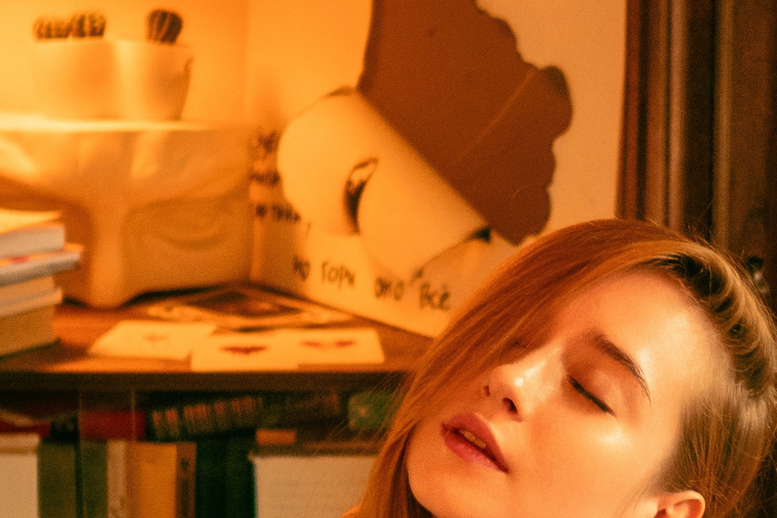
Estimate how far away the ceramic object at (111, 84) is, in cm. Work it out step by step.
Edge pixels: (32, 73), (190, 78)
True span ≈ 18.5 cm
Span in pixels = √((190 − 32)² + (78 − 73)²) = 158 px
Focal length ≈ 2200 px
Distance from the camera = focal length × true span ÷ span in pixels = 2200 × 18.5 ÷ 158 = 257.6 cm
